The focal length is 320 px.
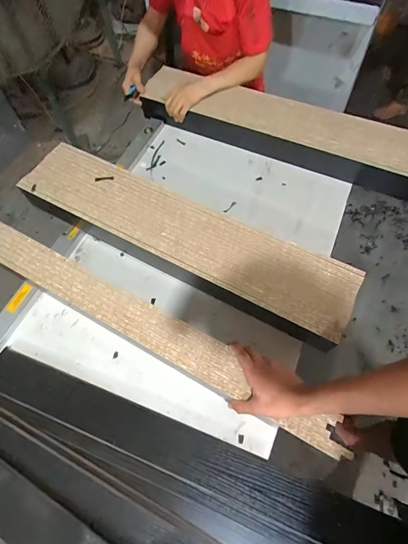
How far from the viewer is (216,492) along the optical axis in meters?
0.582

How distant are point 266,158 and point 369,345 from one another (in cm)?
95.4

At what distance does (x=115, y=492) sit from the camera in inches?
22.74

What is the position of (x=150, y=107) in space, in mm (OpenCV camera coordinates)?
(-174, -539, 1037)

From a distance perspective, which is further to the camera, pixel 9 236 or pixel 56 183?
pixel 56 183

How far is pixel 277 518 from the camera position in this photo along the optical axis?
560mm

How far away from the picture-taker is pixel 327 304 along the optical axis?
26.91 inches

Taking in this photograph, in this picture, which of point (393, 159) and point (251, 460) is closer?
point (251, 460)

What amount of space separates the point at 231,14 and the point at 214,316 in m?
0.800

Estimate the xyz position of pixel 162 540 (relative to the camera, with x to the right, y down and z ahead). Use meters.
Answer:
(-0.071, 0.460, 0.541)

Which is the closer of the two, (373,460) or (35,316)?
(35,316)

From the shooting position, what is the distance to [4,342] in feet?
2.483

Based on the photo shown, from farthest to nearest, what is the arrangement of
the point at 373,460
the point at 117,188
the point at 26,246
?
1. the point at 373,460
2. the point at 117,188
3. the point at 26,246

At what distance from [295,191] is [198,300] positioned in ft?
1.686

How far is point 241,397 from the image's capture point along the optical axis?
0.609 m

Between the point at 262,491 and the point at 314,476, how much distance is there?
96.4 centimetres

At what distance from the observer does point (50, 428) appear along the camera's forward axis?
64.4 centimetres

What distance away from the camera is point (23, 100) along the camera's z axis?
1785 mm

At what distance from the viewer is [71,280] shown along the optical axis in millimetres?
724

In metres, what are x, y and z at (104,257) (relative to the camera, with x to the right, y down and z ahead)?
(-0.271, -0.039, 0.860)

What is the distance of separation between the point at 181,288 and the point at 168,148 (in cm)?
49.3

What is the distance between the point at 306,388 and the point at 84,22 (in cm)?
260.8

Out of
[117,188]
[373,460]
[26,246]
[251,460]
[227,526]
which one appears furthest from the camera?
[373,460]
